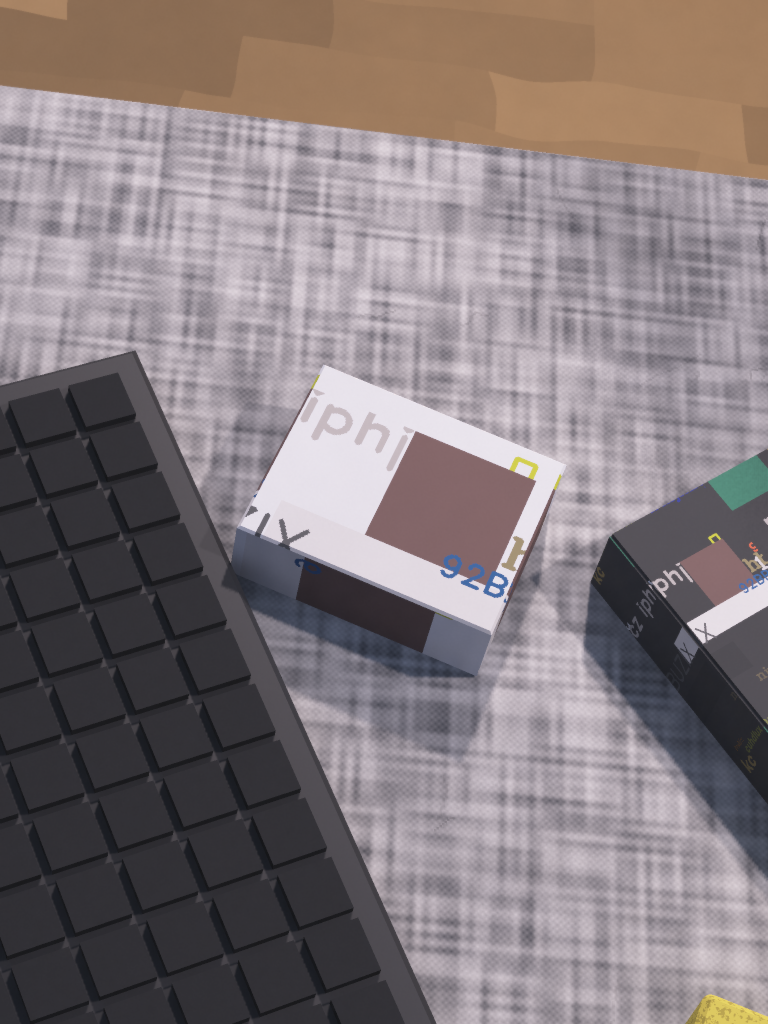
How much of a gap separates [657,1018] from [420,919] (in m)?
0.071

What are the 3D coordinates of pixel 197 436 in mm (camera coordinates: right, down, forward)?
(-58, -24, 746)

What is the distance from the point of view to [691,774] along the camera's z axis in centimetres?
70.7

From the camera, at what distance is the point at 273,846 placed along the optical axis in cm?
65.8

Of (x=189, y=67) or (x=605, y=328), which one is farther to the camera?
(x=189, y=67)

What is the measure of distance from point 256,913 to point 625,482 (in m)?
0.198

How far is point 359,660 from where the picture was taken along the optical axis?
2.336 feet

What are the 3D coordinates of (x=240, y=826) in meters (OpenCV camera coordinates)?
(-0.040, 0.087, 0.660)

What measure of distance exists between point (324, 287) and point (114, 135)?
0.092 metres

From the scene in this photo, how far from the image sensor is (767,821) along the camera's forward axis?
70.2 centimetres

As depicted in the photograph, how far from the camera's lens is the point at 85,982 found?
633 mm

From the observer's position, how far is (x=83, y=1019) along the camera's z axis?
624 mm

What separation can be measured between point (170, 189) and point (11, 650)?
19.2cm

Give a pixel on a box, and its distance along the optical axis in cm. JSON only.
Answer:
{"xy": [396, 519], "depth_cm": 70.8}

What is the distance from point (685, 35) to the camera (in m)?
1.876

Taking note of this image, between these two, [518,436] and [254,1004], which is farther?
[518,436]

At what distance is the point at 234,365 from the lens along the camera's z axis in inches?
30.03

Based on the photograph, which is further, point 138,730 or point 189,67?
point 189,67
